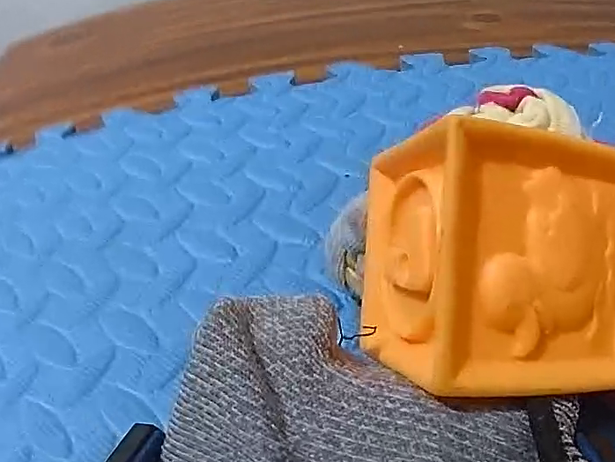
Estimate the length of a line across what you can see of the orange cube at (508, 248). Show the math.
Actual size ≈ 5.3 cm
Opposite edges: (499, 396), (516, 126)
Size in pixels = √((516 − 499)² + (396 − 126)²) = 271 px
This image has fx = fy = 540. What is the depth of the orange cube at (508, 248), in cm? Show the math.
Depth = focal length × actual size / size in pixels = 540 × 5.3 / 271 = 10.6 cm
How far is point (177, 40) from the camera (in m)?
0.419
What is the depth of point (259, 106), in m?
0.278
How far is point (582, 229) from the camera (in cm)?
10.9
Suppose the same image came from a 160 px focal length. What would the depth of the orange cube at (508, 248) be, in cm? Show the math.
Depth = focal length × actual size / size in pixels = 160 × 5.3 / 271 = 3.1 cm
